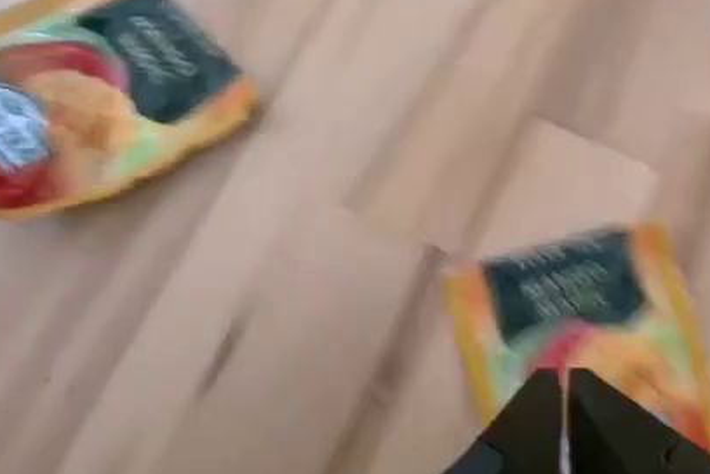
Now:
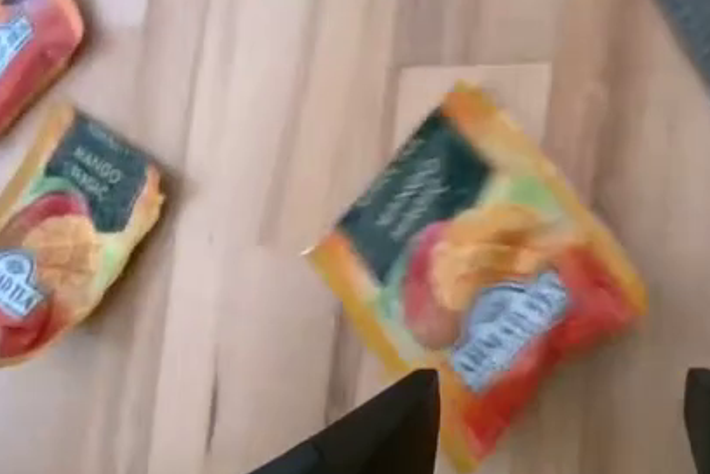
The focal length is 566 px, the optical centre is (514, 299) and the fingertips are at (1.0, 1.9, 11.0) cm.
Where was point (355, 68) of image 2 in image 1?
[490, 97]
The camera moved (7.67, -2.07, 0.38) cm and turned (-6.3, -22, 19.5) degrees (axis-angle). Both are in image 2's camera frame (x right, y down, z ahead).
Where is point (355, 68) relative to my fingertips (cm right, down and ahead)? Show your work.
Match in image 1: (490, 97)
Lens distortion: small
With the camera's turn undone = (490, 97) rotated by (6.3, 22, -19.5) degrees = (629, -2)
Disparity in x = 629 − 355 = 274 px
Pixels from centre = 629 − 514 = 115 px
Depth = (focal length × move right − pixels from centre × move ahead) / disparity = (566 × 7.67 − 115 × 0.38) / 274 = (4341.22 − 43.7) / 274 = 4297.52 / 274 = 15.7 cm
Right of the camera = (x − centre x) × depth / focal length = (355 − 514) × 15.7 / 566 = -4.4 cm
Down from the camera = (y − centre y) × depth / focal length = (68 − 299) × 15.7 / 566 = -6.4 cm
Offset = (right, down, depth) − fingertips = (-4.4, -6.4, 15.7) − (1.0, 1.9, 11.0) = (-5.4, -8.3, 4.7) cm
Between the fingers? no
